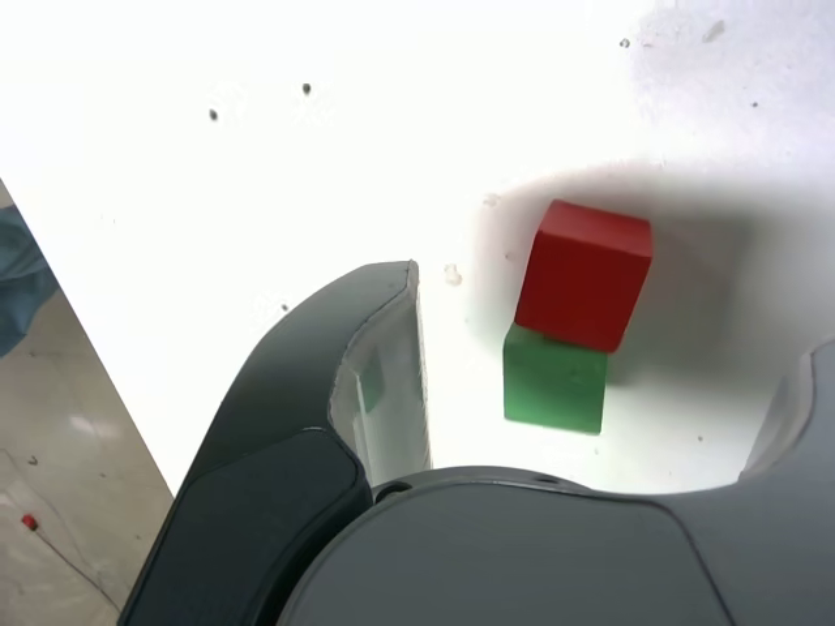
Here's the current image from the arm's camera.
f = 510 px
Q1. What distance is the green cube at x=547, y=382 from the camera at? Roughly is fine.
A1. Roughly 8 in.

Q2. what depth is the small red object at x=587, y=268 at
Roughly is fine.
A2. Roughly 7 in.

